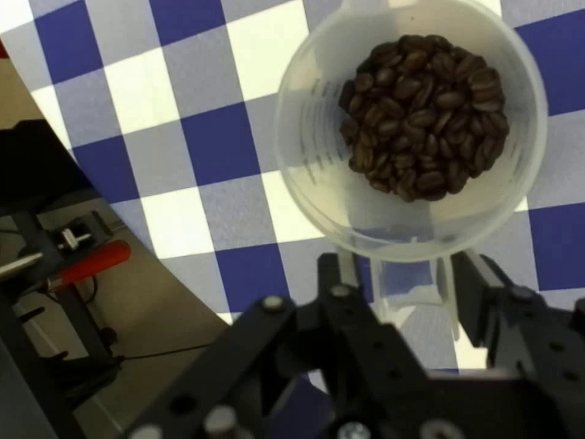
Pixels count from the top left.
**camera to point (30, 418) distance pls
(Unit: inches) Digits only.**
10.9

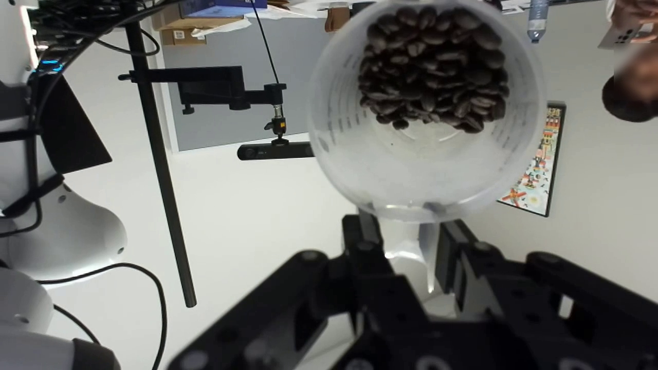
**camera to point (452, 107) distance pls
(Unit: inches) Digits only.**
6.7

